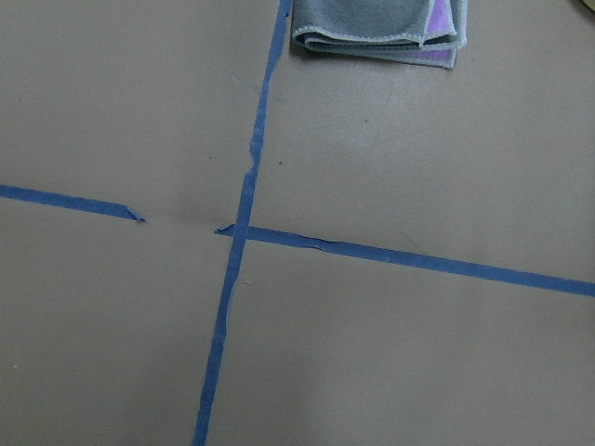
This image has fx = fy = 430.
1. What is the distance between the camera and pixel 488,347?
about 31.3 cm
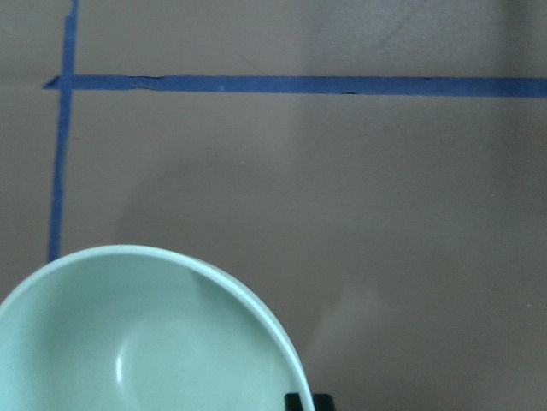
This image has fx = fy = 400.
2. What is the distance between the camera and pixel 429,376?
about 21.4 cm
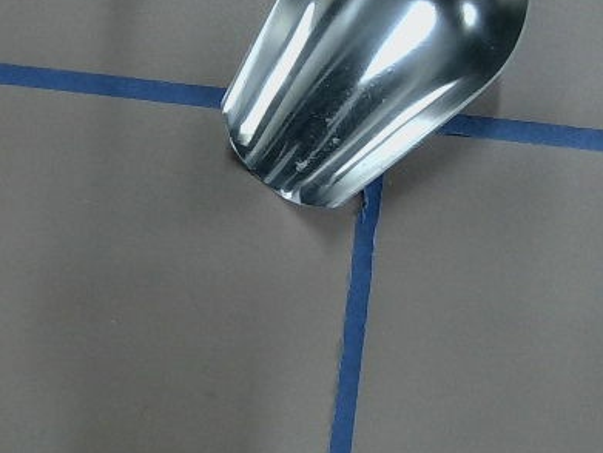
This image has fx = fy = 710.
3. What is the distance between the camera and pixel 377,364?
about 33.1 cm
